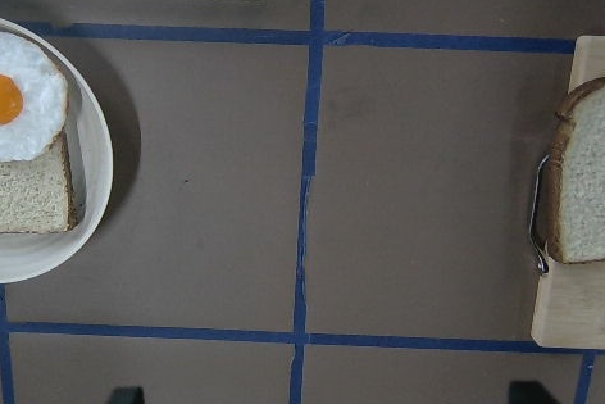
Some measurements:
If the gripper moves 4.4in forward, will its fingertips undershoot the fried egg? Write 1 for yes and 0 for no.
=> 1
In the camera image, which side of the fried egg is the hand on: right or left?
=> right
